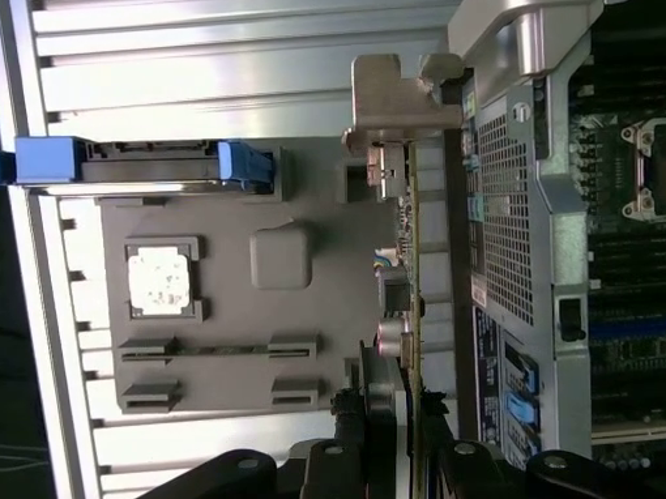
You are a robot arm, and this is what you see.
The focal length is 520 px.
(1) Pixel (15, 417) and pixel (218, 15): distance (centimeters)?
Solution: Roughly 129.0 cm.
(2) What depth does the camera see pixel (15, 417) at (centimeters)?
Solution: Roughly 129.1 cm.
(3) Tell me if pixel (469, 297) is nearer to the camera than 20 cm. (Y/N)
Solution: N.
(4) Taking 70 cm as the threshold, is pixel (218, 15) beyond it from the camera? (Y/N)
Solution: N.
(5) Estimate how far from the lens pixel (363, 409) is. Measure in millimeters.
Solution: Roughly 140 mm.
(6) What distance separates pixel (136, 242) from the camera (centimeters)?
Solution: Roughly 38.2 cm.
